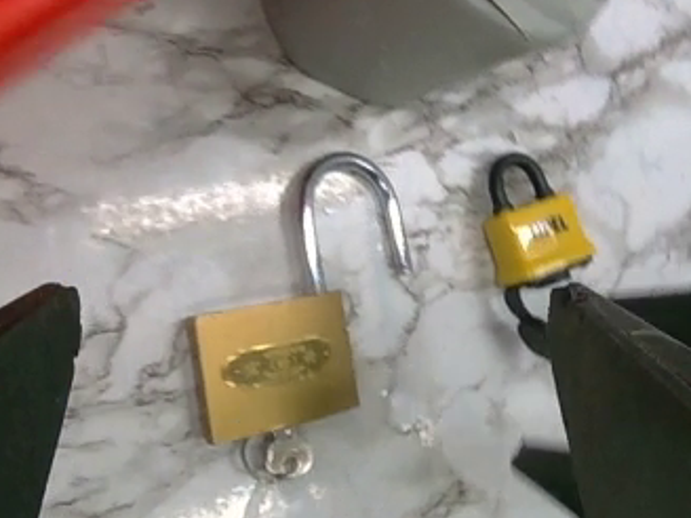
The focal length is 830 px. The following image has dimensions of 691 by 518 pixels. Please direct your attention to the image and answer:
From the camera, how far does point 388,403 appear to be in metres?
0.378

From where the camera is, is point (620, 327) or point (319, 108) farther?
point (319, 108)

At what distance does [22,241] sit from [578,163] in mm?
292

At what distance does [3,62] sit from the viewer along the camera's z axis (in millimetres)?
82

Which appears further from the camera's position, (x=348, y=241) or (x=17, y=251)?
(x=348, y=241)

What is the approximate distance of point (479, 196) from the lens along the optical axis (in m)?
0.414

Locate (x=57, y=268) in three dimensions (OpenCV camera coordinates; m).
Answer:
(-0.108, 0.003, 0.311)

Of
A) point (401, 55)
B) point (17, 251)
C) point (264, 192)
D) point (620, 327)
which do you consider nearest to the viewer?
point (620, 327)

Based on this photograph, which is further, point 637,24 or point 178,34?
point 637,24

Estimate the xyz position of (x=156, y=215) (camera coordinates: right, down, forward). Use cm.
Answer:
(-7.6, -1.8, 33.2)

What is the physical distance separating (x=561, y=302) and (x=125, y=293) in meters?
0.219

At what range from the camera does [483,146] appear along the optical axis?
1.375 feet

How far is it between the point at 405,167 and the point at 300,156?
0.184 ft

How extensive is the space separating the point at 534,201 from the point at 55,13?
1.217 feet

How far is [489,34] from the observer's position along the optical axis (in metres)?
0.293

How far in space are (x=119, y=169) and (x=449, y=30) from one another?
0.459ft

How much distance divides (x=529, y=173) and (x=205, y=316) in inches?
7.35

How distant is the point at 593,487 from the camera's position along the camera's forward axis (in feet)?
0.414

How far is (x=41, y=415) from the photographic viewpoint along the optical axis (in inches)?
5.24

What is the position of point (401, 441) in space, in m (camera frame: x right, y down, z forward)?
(0.025, 0.081, 0.379)

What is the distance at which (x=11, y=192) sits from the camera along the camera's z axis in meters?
0.305

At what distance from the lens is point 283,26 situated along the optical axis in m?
0.353

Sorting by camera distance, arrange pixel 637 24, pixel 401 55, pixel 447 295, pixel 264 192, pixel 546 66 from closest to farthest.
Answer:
pixel 401 55, pixel 264 192, pixel 447 295, pixel 546 66, pixel 637 24
